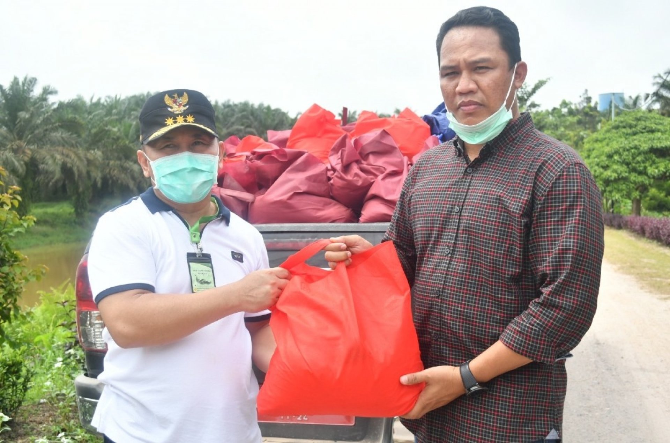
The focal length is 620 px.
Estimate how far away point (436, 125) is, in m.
4.797
